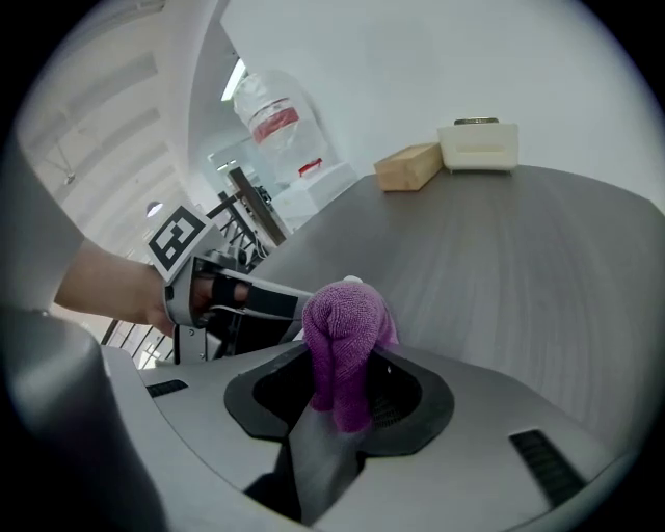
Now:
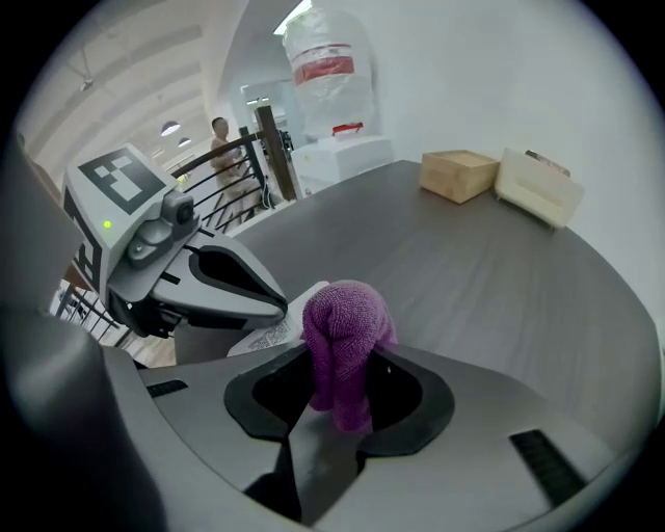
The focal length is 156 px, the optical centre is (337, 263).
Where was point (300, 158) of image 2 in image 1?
[280, 203]
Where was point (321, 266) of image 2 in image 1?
[321, 275]
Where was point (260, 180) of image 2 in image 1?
[250, 236]
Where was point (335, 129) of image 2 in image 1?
[300, 171]
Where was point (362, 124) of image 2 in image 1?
[320, 159]
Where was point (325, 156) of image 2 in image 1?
[300, 195]
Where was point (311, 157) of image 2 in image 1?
[289, 200]
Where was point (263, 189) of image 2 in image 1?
[255, 243]
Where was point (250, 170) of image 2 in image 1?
[239, 230]
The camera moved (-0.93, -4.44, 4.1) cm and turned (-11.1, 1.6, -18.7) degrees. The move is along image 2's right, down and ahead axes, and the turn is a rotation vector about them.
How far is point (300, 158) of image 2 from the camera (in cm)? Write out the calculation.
Same point in image 1: (280, 203)
Lens distortion: too large to triangulate
Estimated depth ≈ 50.6 cm
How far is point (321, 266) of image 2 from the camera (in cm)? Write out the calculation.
Same point in image 1: (321, 275)
Lens distortion: small
Corrected for the turn = (321, 275) rotated by (11.1, -1.6, 18.7) degrees = (318, 239)
Parallax in y = 239 - 266 = -27 px
Pixels from centre = 239 - 263 = -24 px
Depth = (focal length × move down - pixels from centre × move ahead) / parallax = (156 × (-4.44) - (-24) × 4.1) / (-27) = (-692.64 - (-98.4)) / (-27) = -594.24 / (-27) = 22.0 cm
